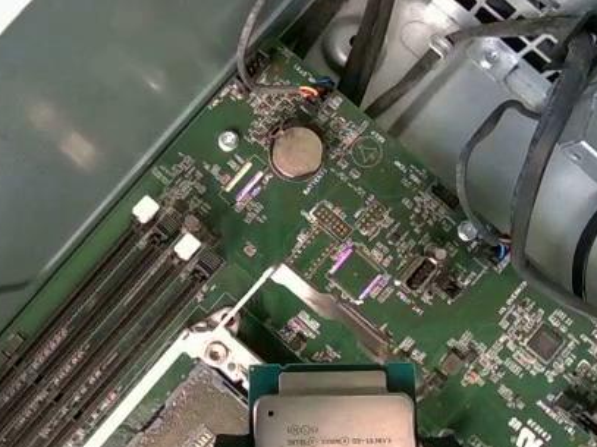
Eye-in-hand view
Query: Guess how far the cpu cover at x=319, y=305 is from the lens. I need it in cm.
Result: 22.8
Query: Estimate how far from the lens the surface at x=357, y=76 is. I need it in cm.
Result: 24.2
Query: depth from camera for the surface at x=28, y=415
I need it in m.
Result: 0.223
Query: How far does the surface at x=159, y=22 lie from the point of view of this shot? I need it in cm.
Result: 14.6
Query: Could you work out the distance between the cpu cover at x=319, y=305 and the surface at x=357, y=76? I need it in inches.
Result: 3.8
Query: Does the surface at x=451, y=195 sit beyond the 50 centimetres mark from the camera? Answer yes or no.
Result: No
